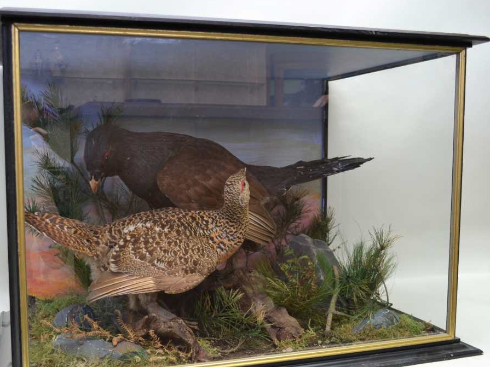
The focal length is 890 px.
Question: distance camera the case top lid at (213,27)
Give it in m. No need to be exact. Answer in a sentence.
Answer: In camera coordinates, the case top lid at (213,27) has a depth of 1.9 m.

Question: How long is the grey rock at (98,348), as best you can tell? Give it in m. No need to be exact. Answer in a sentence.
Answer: Based on the photo, the length of the grey rock at (98,348) is estimated at 0.2 m.

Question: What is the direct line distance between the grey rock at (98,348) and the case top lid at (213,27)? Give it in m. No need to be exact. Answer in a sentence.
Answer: The grey rock at (98,348) and the case top lid at (213,27) sit about 0.7 m from each other.

